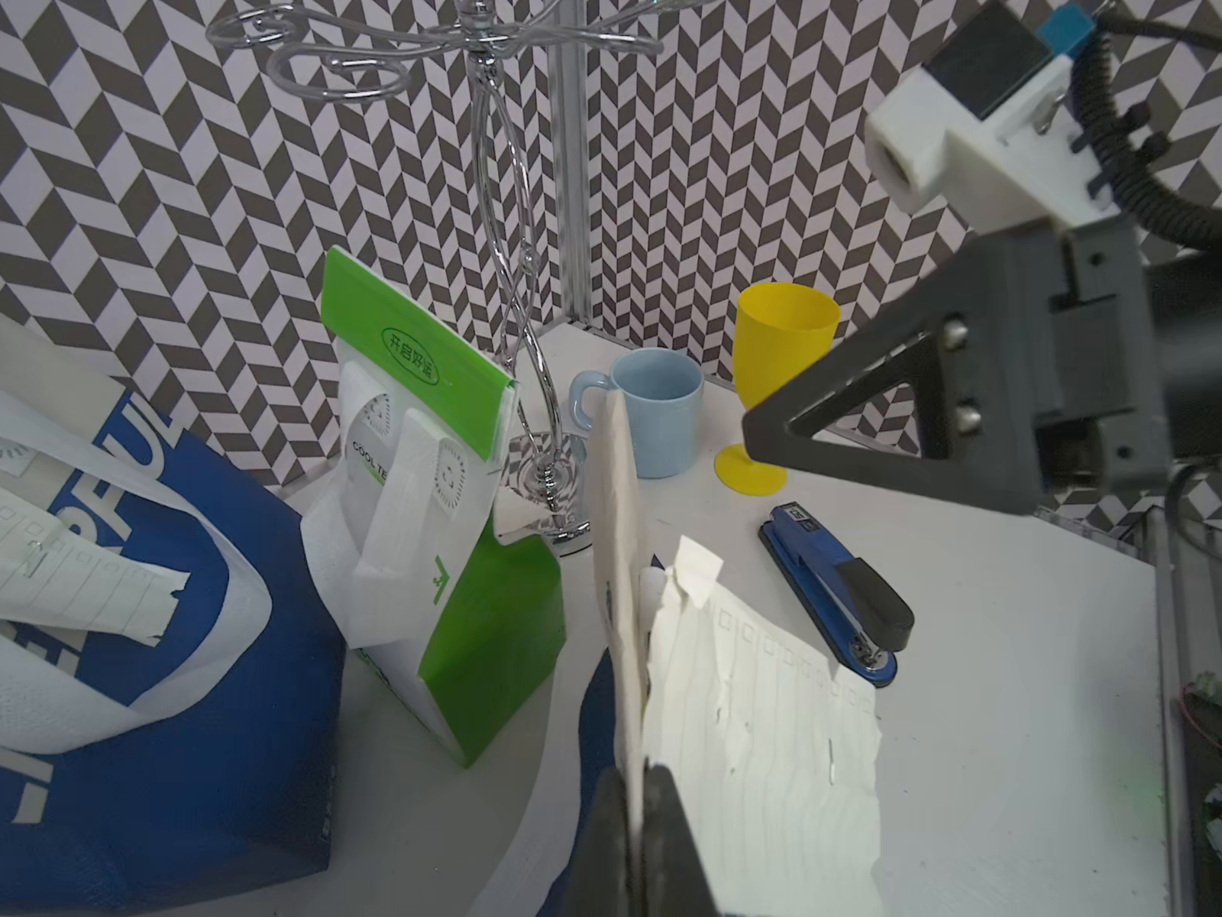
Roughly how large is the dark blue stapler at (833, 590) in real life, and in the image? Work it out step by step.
Physical span ≈ 14.6 cm
Endpoints: (766, 522), (895, 654)
Span in the image = sqrt((895 - 766)^2 + (654 - 522)^2) = 185 px
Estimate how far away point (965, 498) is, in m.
0.14
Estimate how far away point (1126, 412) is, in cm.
12.9
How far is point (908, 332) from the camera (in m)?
0.15
